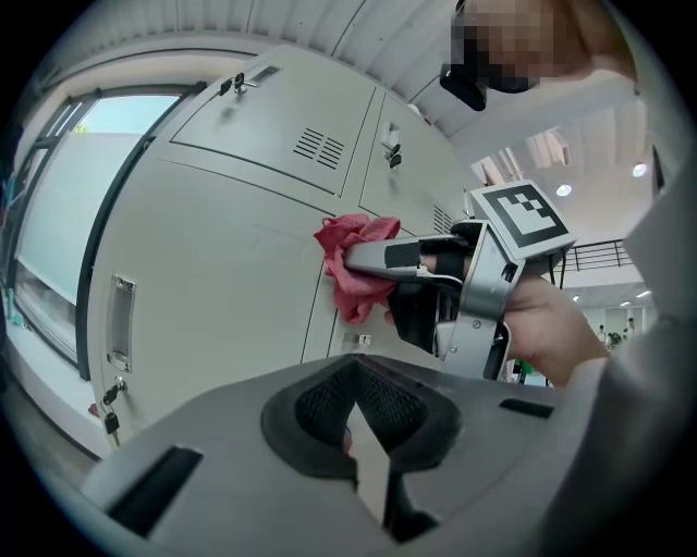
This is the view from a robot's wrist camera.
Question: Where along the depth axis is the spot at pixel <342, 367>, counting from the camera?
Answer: The depth is 3.6 inches.

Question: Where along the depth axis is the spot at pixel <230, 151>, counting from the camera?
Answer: The depth is 5.9 inches.

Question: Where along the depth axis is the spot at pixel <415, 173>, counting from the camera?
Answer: The depth is 11.9 inches.

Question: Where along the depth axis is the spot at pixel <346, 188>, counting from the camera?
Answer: The depth is 8.7 inches.

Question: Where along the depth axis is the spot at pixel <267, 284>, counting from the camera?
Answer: The depth is 6.6 inches.

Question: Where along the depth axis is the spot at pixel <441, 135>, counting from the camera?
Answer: The depth is 15.9 inches.

